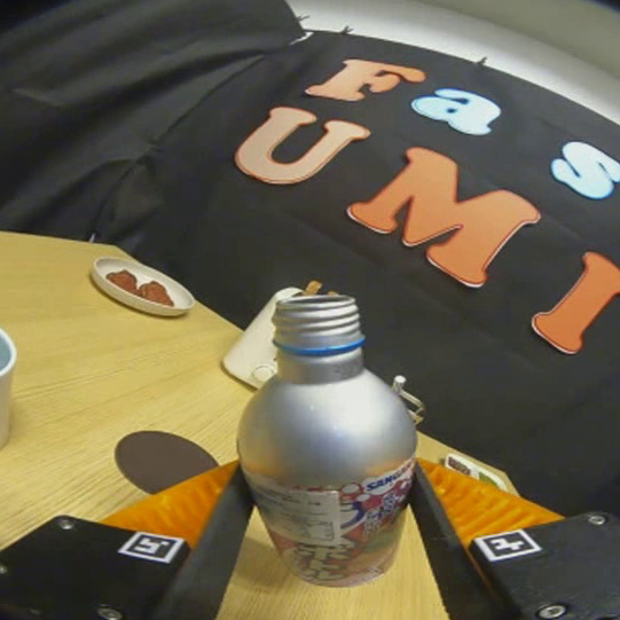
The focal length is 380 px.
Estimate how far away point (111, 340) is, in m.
0.40
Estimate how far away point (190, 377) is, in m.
0.45
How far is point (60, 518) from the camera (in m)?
0.07
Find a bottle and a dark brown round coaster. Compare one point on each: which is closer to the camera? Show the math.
Bottle: pixel (328, 432), depth ≈ 10.7 cm
Dark brown round coaster: pixel (159, 458), depth ≈ 28.0 cm
Comparison: 10.7 < 28.0
Closer: bottle
